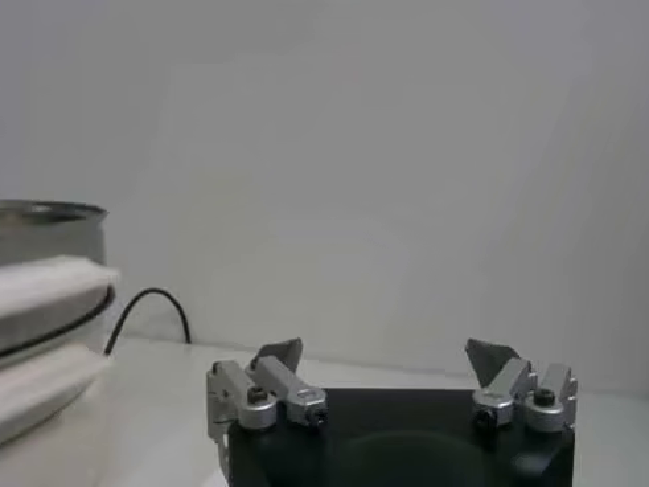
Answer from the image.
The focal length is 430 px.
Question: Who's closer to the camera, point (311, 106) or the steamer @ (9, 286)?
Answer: the steamer @ (9, 286)

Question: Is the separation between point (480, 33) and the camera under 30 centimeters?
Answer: no

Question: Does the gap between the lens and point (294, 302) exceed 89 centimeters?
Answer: no

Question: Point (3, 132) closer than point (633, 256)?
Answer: no

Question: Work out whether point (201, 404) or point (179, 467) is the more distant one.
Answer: point (201, 404)

